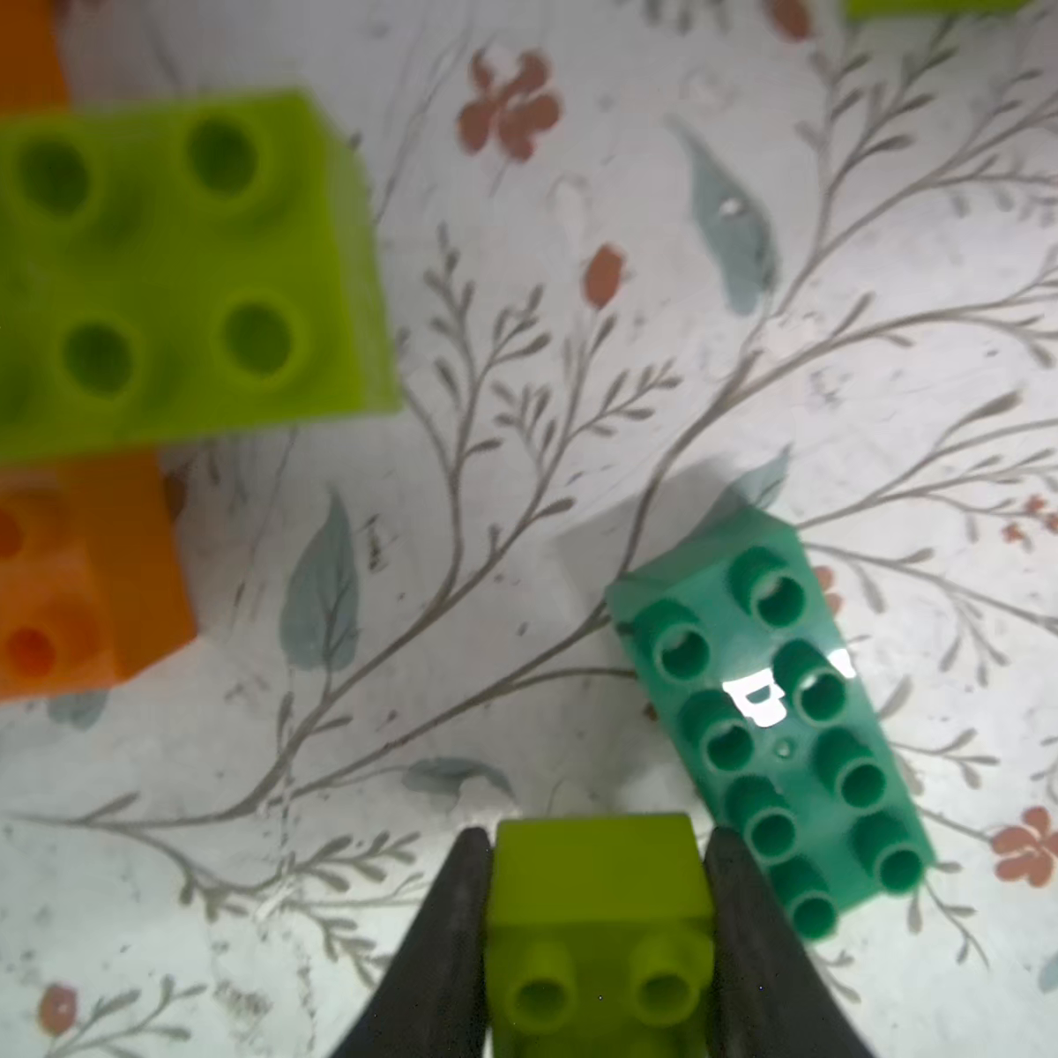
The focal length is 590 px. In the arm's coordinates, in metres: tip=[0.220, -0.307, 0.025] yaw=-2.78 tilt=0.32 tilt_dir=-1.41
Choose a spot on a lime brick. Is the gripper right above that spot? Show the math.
Lime brick: pixel (595, 902)
Where the gripper would land: (609, 858)
Error right in the picture ≈ -0.003 m
Error up in the picture ≈ 0.007 m, after correcting for the viewing angle (in raw pixels, the point is below the landing spot)
Picture right, in the arm's axes = (cos(yaw), sin(yaw)) = (cos(-2.78), sin(-2.78)) = (-0.935, -0.354)
Picture up, in the arm's axes = (-sin(yaw), cos(yaw)) = (0.354, -0.935)
Move = error right × picture right + error up × picture up = -0.003 × (-0.935, -0.354) + 0.007 × (0.354, -0.935) = (0.005, -0.005) m
Goal = tip + move = (0.220, -0.307) + (0.005, -0.005) = (0.225, -0.312) m
Length of the move = √(0.005² + (-0.005)²) = 0.007 m
Lined up (within 0.02 m)? 0.007 < 0.02, so yes
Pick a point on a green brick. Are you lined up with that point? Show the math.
Green brick: pixel (773, 733)
Where the gripper would land: (609, 858)
Error right in the picture ≈ 0.026 m
Error up in the picture ≈ 0.019 m
Picture right, in the arm's axes = (cos(yaw), sin(yaw)) = (cos(-2.78), sin(-2.78)) = (-0.935, -0.354)
Picture up, in the arm's axes = (-sin(yaw), cos(yaw)) = (0.354, -0.935)
Move = error right × picture right + error up × picture up = 0.026 × (-0.935, -0.354) + 0.019 × (0.354, -0.935) = (-0.018, -0.027) m
Goal = tip + move = (0.220, -0.307) + (-0.018, -0.027) = (0.202, -0.334) m
Length of the move = √((-0.018)² + (-0.027)²) = 0.032 m
Lined up (within 0.02 m)? 0.032 ≥ 0.02, so no
